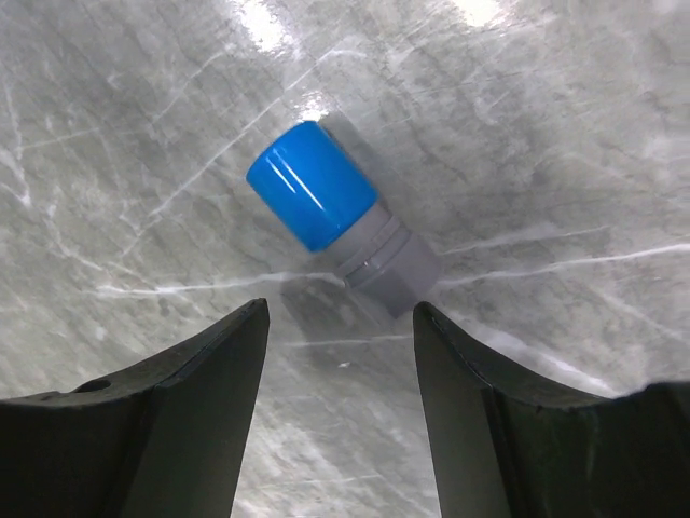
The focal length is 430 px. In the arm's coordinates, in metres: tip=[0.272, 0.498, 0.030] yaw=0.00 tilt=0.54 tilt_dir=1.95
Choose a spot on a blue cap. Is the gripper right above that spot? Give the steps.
Blue cap: at (303, 177)
Going straight down, the gripper lands at: (344, 297)
Error right in the picture ≈ -0.004 m
Error up in the picture ≈ 0.050 m
Picture right, in the arm's axes = (cos(yaw), sin(yaw)) = (cos(0.00), sin(0.00)) = (1.000, 0.000)
Picture up, in the arm's axes = (-sin(yaw), cos(yaw)) = (0.000, 1.000)
Move = error right · picture right + error up · picture up = -0.004 · (1.000, 0.000) + 0.050 · (0.000, 1.000) = (-0.004, 0.050) m
New position = tip + move = (0.272, 0.498) + (-0.004, 0.050) = (0.268, 0.548) m
Length of the move = √((-0.004)² + 0.050²) = 0.050 m
Lined up (within 0.02 m)? 0.050 ≥ 0.02, so no
